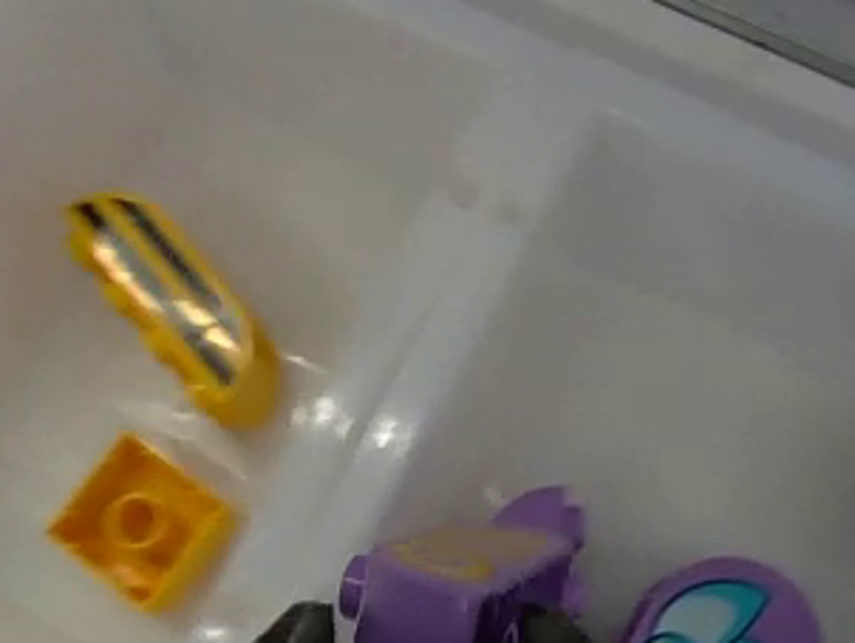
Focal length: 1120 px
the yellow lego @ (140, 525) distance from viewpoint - 26.1 centimetres.
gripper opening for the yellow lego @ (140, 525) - 3.4 centimetres.
